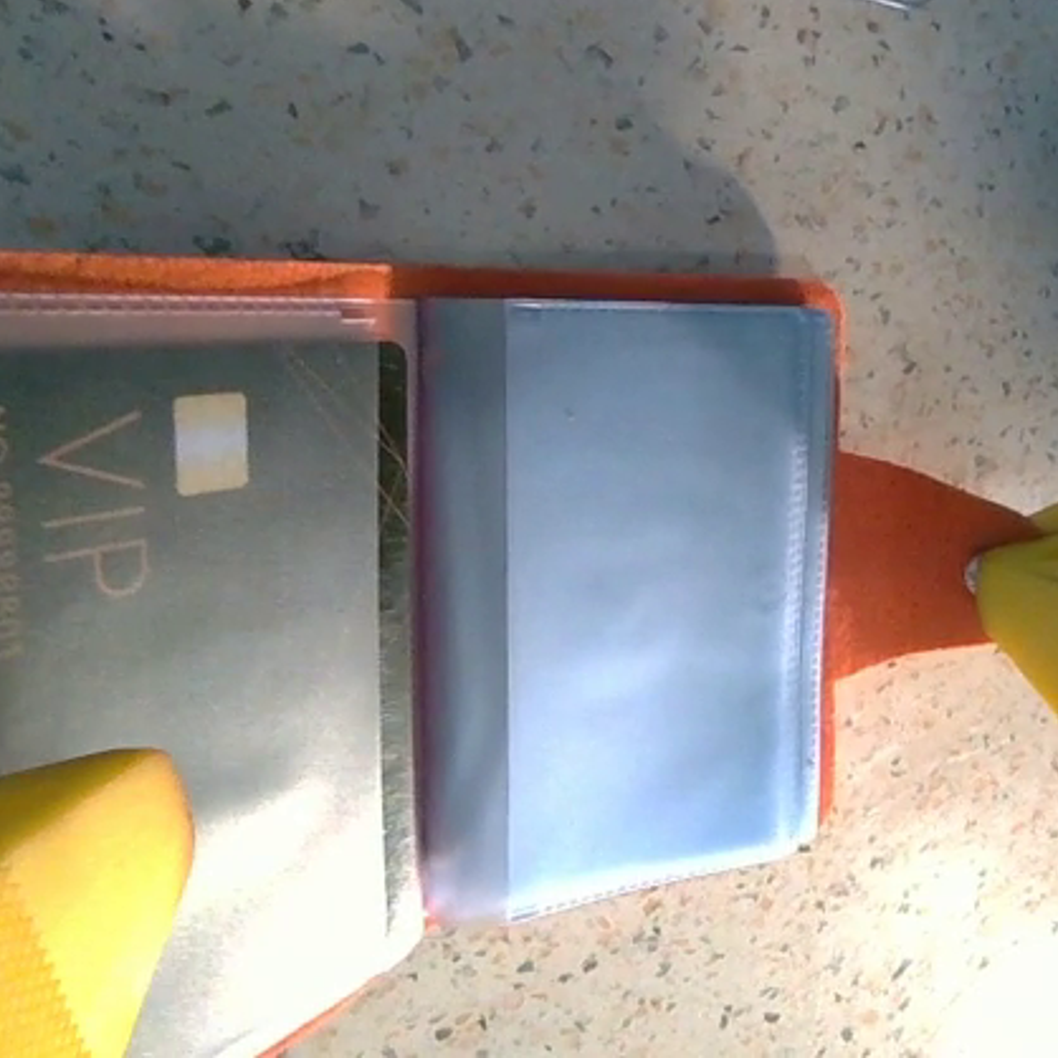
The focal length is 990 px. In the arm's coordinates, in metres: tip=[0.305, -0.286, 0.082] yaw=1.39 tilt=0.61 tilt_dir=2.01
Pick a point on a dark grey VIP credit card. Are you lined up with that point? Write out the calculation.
Dark grey VIP credit card: at (155, 565)
Spot straight below the gripper: (482, 641)
Error right in the picture ≈ -0.041 m
Error up in the picture ≈ 0.020 m
Picture right, in the arm's axes = (cos(yaw), sin(yaw)) = (cos(1.39), sin(1.39)) = (0.180, 0.984)
Picture up, in the arm's axes = (-sin(yaw), cos(yaw)) = (-0.984, 0.180)
Move = error right × picture right + error up × picture up = -0.041 × (0.180, 0.984) + 0.020 × (-0.984, 0.180) = (-0.027, -0.037) m
Target = tip + move = (0.305, -0.286) + (-0.027, -0.037) = (0.278, -0.323) m
Length of the move = √((-0.027)² + (-0.037)²) = 0.046 m
Lined up (within 0.02 m)? 0.046 ≥ 0.02, so no
